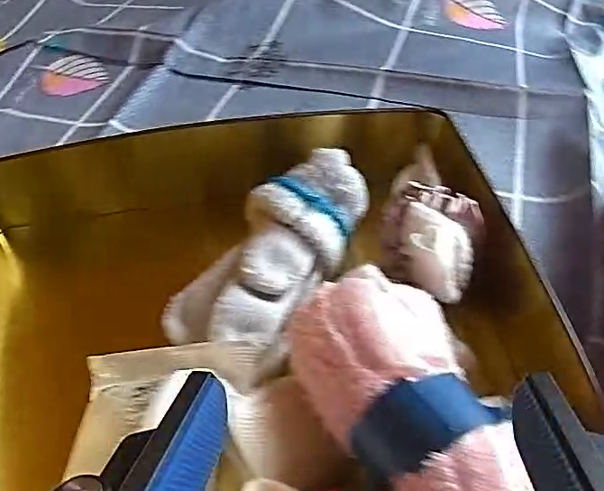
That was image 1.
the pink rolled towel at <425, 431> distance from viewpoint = 0.158 m
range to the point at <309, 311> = 0.197 m
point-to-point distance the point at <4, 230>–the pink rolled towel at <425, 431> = 0.267 m
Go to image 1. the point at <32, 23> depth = 0.509 m
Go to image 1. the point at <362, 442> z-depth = 0.172 m
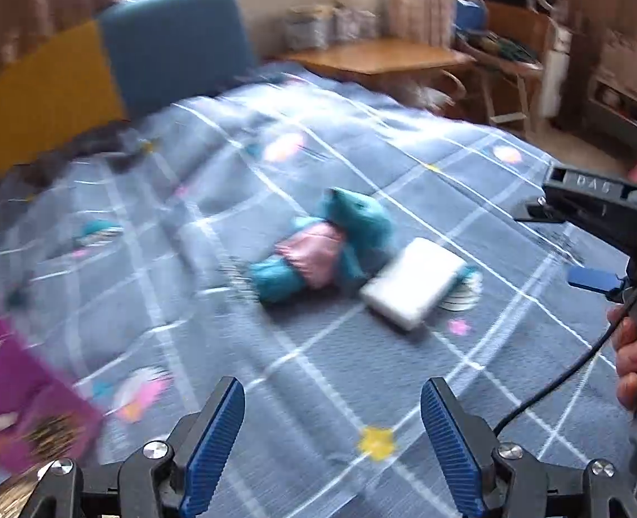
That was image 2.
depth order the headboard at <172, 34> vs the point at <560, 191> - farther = the headboard at <172, 34>
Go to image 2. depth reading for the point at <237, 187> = 0.443 m
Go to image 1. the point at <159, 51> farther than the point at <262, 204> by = 0.171 m
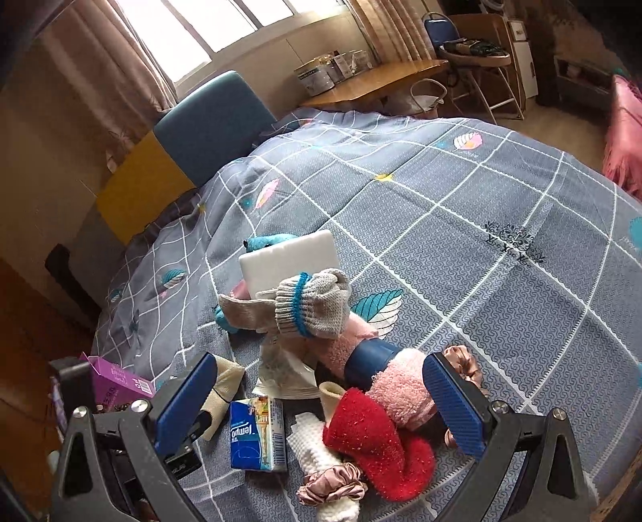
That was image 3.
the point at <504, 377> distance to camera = 0.139 m
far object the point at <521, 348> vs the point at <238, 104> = the point at <238, 104>
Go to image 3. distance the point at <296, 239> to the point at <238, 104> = 0.774 m
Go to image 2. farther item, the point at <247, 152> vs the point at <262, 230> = the point at <247, 152>
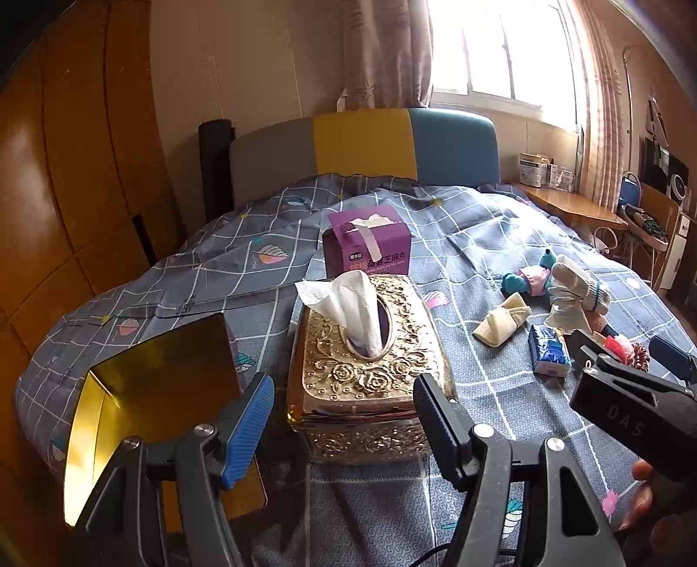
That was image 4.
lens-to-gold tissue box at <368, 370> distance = 0.178 m
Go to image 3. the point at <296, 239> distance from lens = 0.241 m
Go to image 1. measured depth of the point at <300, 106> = 0.379 m
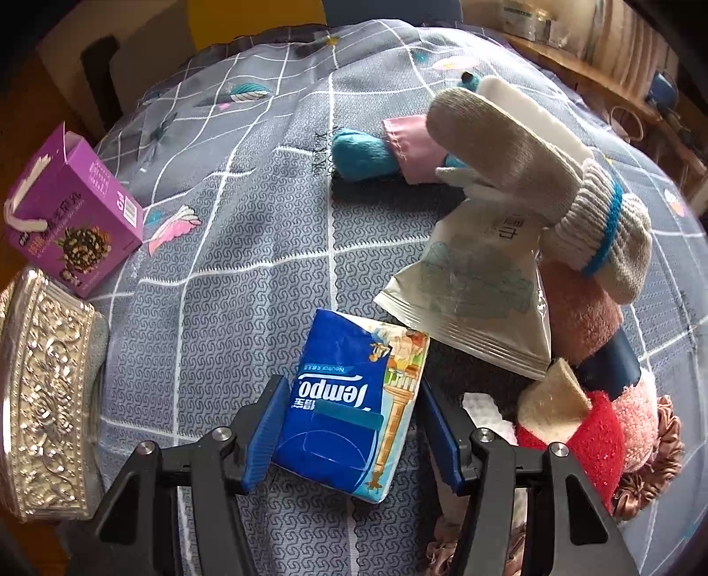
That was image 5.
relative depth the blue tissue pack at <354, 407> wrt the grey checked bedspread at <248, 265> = -0.064 m
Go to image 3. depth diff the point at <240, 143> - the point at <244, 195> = 0.286 m
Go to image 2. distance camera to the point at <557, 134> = 1.720 m
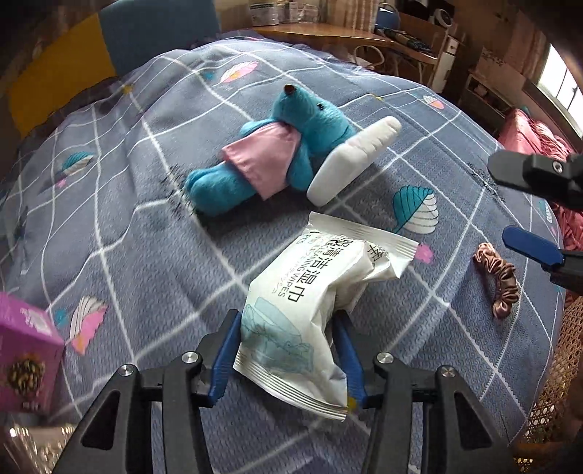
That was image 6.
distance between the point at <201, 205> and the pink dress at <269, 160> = 0.063 m
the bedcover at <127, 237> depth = 0.161 m
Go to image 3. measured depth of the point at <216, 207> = 0.512 m
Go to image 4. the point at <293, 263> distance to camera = 0.549 m
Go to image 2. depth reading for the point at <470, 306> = 0.301 m
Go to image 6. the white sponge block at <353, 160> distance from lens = 0.141 m
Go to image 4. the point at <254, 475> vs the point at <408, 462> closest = the point at <254, 475>
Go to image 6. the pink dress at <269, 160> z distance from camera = 0.159 m
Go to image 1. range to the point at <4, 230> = 0.300 m
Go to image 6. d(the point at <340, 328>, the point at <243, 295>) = 0.074 m
